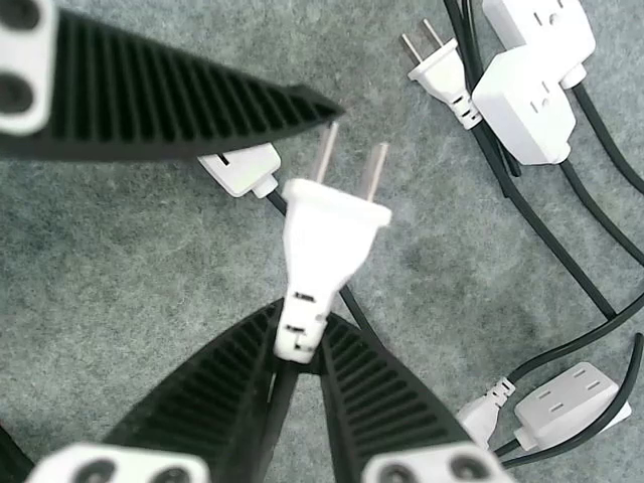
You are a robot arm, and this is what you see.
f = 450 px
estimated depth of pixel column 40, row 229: 8.1 inches
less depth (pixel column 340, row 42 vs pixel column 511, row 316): pixel column 340, row 42
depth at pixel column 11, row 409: 8.6 inches
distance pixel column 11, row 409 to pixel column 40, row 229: 3.6 inches
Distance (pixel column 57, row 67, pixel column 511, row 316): 9.0 inches
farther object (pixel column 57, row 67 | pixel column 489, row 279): pixel column 489, row 279
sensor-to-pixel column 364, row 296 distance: 9.0 inches
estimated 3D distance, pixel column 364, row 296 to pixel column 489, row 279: 2.6 inches
